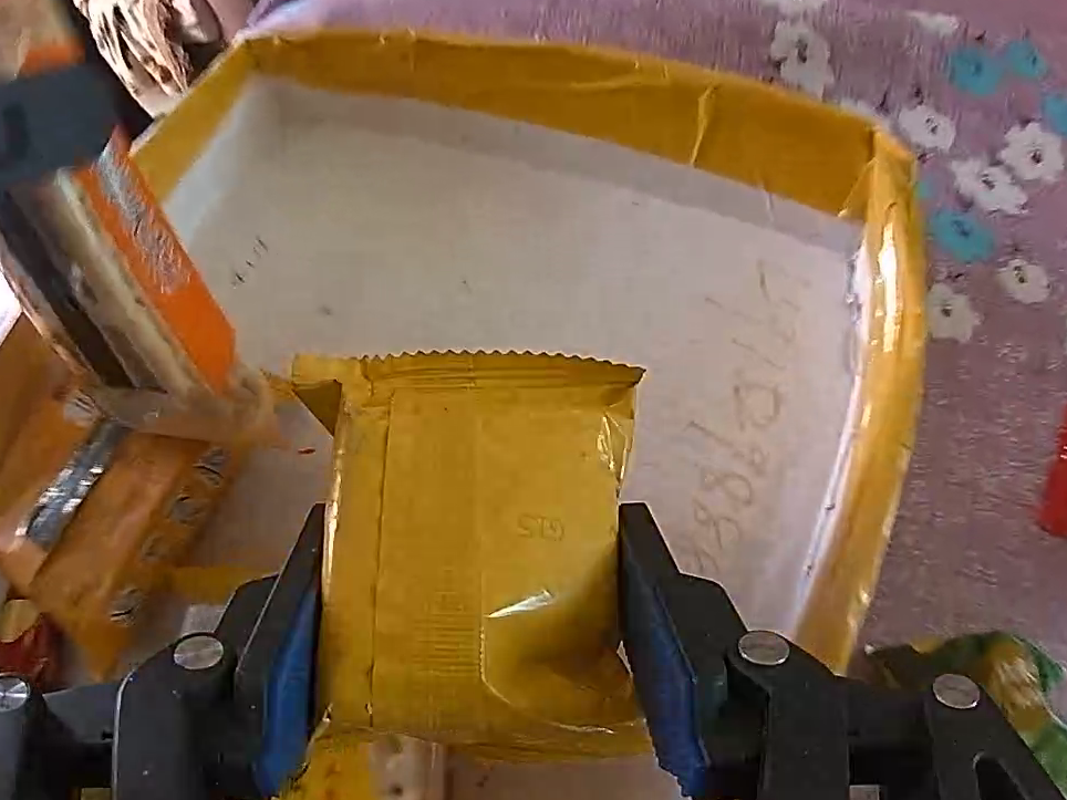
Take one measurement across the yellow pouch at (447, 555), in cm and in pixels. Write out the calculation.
Physical size ≈ 4.5 cm
Endpoints: (325, 558), (616, 553)
Size in the image = sqrt((616 - 325)^2 + (558 - 553)^2) = 291 px
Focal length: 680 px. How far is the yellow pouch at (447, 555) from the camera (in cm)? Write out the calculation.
Distance from the camera = focal length * physical size / size in the image = 680 * 4.5 / 291 = 10.5 cm
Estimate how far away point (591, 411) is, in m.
0.115
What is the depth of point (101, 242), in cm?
11.4
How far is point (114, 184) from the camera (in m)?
0.115
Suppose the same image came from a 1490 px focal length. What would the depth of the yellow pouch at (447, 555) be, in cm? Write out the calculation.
Distance from the camera = focal length * physical size / size in the image = 1490 * 4.5 / 291 = 23.0 cm
